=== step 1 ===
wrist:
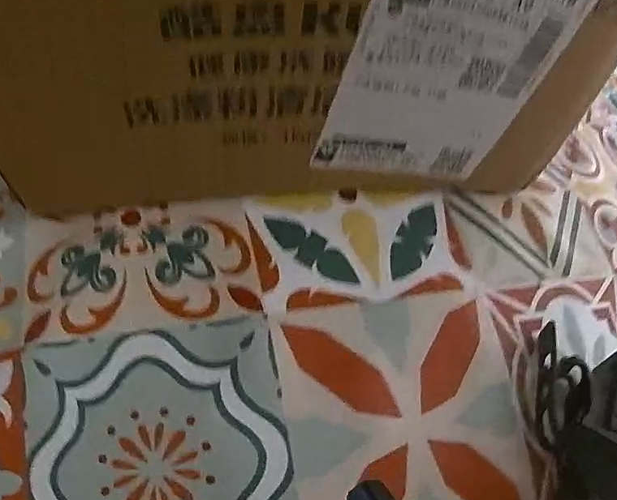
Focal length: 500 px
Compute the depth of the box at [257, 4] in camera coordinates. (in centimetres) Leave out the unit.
13
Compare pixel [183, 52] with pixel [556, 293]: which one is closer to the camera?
pixel [183, 52]
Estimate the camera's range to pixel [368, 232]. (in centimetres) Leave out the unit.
21
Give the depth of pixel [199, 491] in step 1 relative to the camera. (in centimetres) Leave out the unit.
15
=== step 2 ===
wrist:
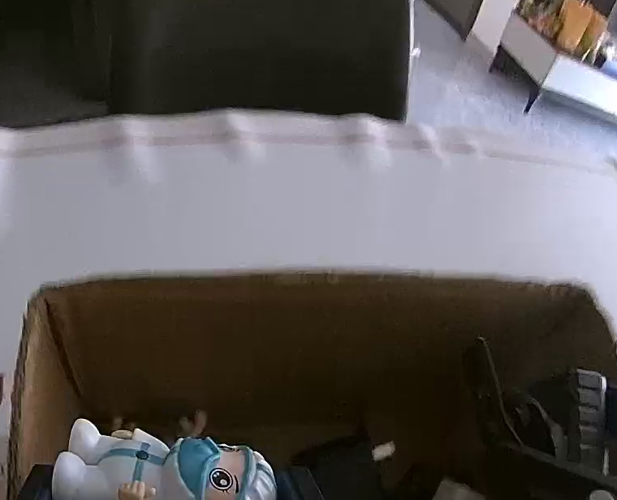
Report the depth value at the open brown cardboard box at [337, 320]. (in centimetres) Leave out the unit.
19
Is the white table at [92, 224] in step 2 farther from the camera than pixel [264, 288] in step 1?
yes
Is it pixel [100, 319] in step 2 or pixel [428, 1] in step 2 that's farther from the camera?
pixel [428, 1] in step 2
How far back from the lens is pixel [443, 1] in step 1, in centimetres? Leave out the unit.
13
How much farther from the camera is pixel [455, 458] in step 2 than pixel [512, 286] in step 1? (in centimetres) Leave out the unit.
8
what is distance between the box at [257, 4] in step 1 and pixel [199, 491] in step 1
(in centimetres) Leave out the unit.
15
